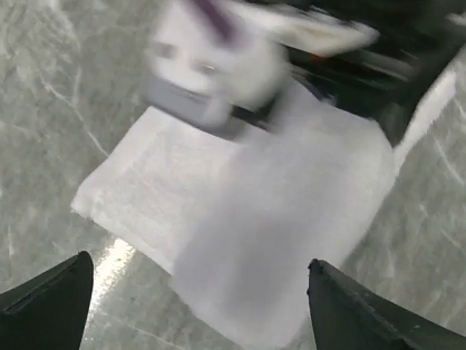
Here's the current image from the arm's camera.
**Question:** Is the white towel at (234,217) inside 40 centimeters of the manipulator's finger tips?
A. Yes
B. No
**Answer:** A

